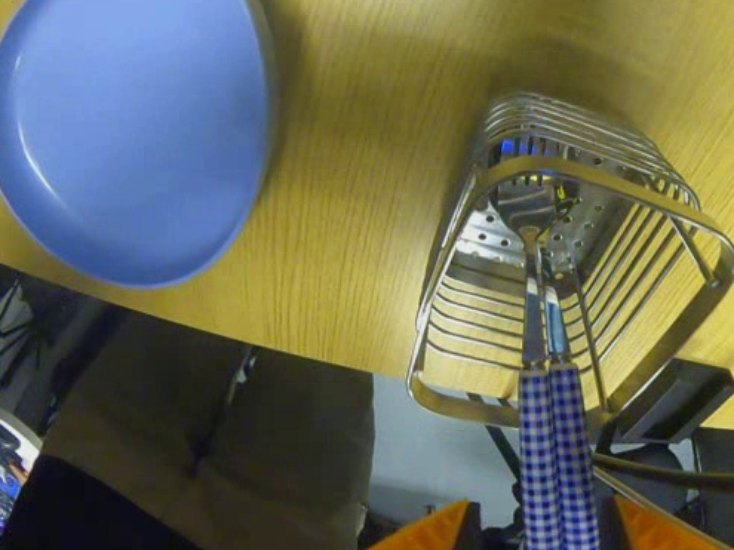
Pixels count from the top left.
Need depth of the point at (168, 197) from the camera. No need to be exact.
The camera sees the point at (168, 197) at a depth of 10 inches.

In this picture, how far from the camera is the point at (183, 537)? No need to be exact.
The point at (183, 537) sits 12 inches from the camera.

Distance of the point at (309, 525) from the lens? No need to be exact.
The depth at the point at (309, 525) is 15 inches.

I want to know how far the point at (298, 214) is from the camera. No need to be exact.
The range from the camera to the point at (298, 214) is 10 inches.

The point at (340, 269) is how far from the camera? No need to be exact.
Relative to the camera, the point at (340, 269) sits at a depth of 10 inches.

